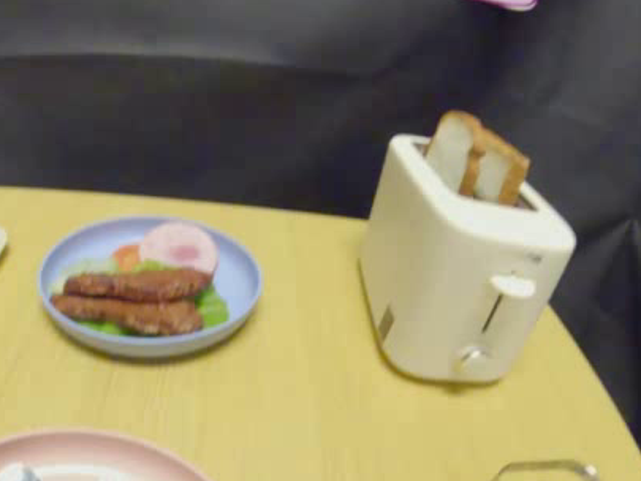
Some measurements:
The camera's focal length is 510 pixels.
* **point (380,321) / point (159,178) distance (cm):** 43.9
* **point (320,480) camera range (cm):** 30.3
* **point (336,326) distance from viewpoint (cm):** 46.7
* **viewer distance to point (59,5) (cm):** 56.5
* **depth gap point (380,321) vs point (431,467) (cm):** 13.0
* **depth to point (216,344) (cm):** 40.5
